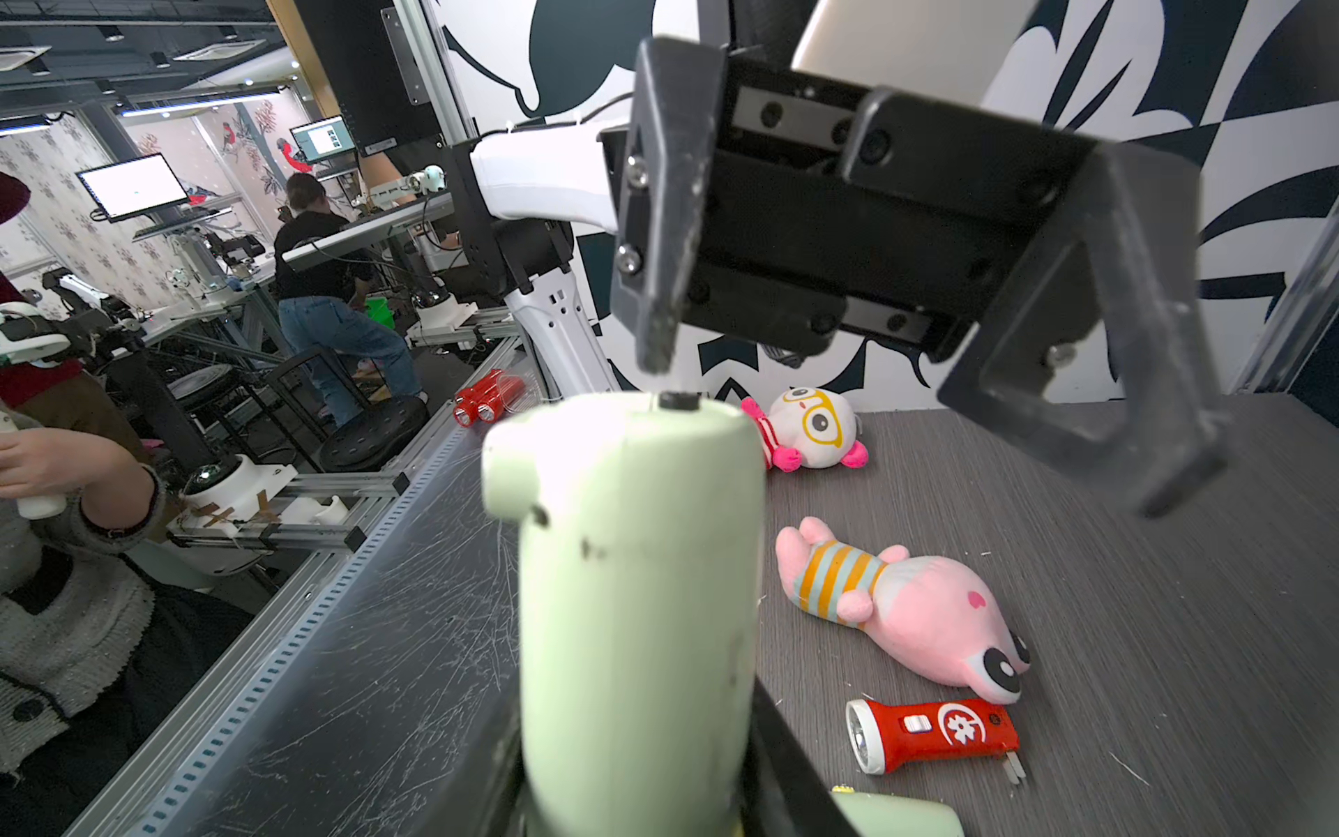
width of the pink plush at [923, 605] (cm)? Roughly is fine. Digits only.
9
